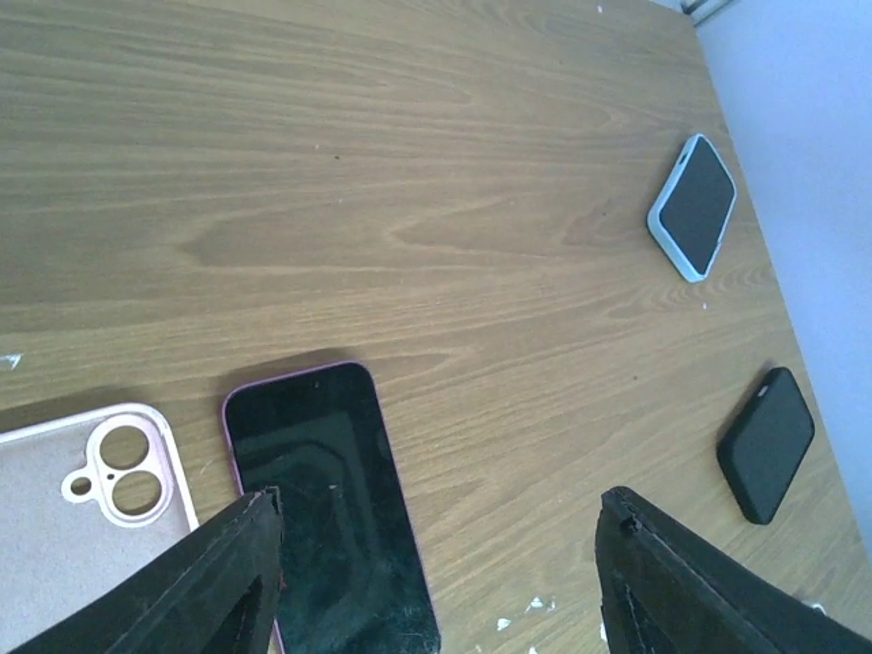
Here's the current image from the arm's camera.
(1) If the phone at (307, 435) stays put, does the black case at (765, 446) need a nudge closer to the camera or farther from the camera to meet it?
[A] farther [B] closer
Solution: B
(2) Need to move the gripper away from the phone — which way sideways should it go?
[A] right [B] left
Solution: A
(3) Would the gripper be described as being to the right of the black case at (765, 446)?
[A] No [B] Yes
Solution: A
